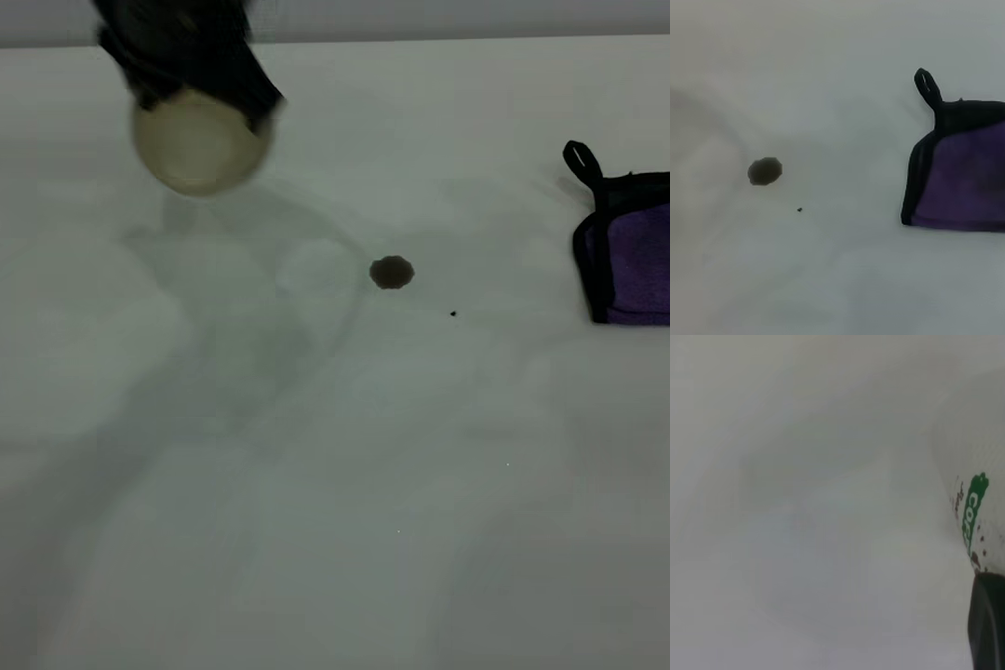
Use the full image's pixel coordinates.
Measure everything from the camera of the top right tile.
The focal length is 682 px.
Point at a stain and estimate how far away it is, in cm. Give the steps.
Pixel: (764, 170)
Edges: (748, 177), (782, 165)
Size in pixels = sqrt((782 - 748)**2 + (177 - 165)**2) = 36 px
Real size ~ 3.2 cm
Depth = focal length * real size / size in pixels = 682 * 3.2 / 36 = 60.6 cm
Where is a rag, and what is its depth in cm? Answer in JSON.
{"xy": [976, 174], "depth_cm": 56.9}
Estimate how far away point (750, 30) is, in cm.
71.8
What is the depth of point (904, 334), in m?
0.519
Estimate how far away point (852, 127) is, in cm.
63.4
